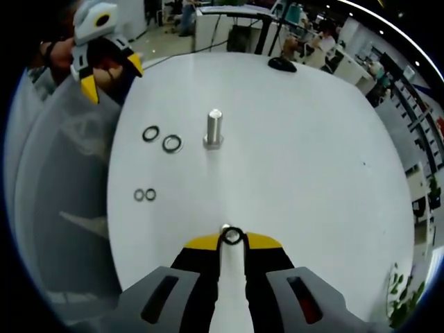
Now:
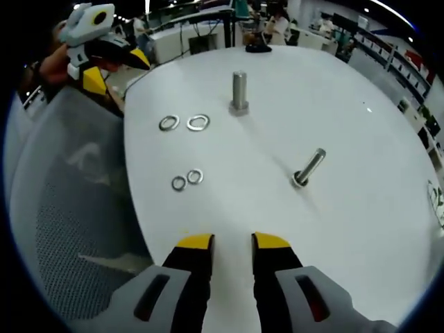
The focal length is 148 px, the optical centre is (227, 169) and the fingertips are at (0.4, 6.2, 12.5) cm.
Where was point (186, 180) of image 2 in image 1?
[145, 194]
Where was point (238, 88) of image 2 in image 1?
[213, 127]
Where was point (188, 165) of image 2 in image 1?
[149, 183]
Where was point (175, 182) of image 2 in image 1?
[137, 193]
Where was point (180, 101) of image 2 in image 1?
[170, 112]
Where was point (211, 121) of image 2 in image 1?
[184, 146]
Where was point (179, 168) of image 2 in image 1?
[142, 182]
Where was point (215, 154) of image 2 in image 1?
[172, 181]
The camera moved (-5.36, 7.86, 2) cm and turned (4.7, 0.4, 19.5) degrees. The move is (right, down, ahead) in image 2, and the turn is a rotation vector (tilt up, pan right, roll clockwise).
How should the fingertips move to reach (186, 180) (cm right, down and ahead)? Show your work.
Same point in image 1: (145, 194)
Lens distortion: too large to triangulate
Depth: about 16.5 cm
Right of the camera = (x - centre x) * depth / focal length = (186 - 227) * 16.5 / 148 = -4.6 cm
Down from the camera = (y - centre y) * depth / focal length = (180 - 169) * 16.5 / 148 = 1.2 cm
From the fingertips = (right, down, depth) - fingertips = (-4.6, 1.2, 16.5) - (0.4, 6.2, 12.5) = (-5.0, -5.0, 4.0) cm
Would closing now pinch that exact spot? no
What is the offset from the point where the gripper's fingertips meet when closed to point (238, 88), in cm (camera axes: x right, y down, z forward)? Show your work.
Same point in image 1: (213, 127)
Lens distortion: too large to triangulate
Depth: about 17.8 cm
Right of the camera: about 1.6 cm
Down from the camera: about -11.1 cm
From the fingertips = (right, down, depth) - fingertips = (1.6, -11.1, 17.8) - (0.4, 6.2, 12.5) = (1.2, -17.3, 5.3) cm
Would closing now pinch that exact spot? no
